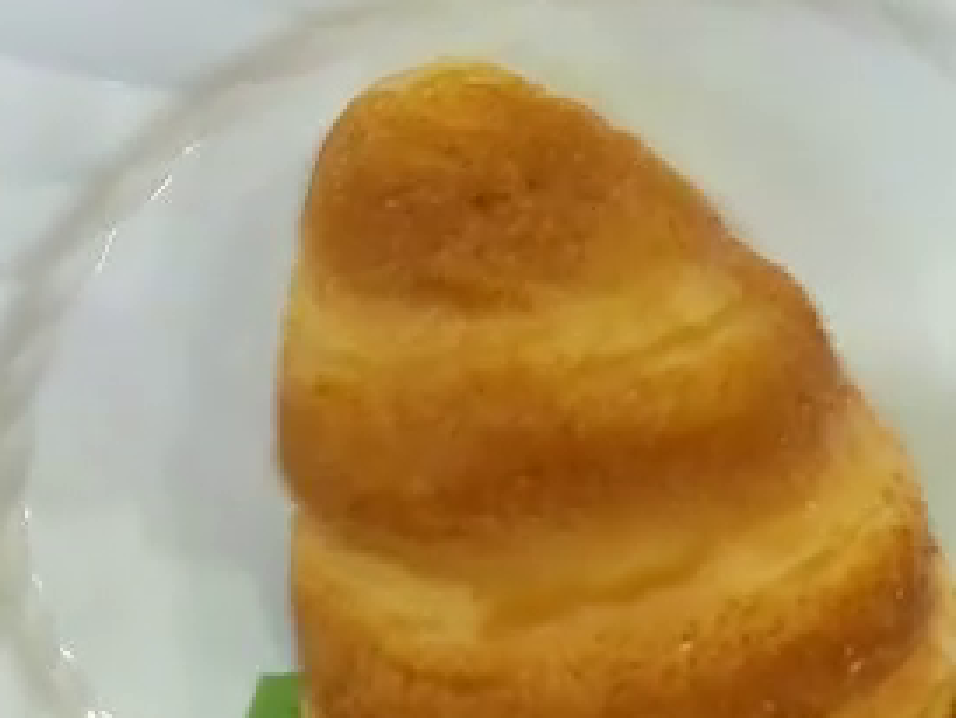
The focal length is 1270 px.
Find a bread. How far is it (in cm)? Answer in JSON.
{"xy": [632, 618], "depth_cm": 10.1}
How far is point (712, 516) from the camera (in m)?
0.102
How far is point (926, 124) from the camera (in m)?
0.115
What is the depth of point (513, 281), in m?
0.096
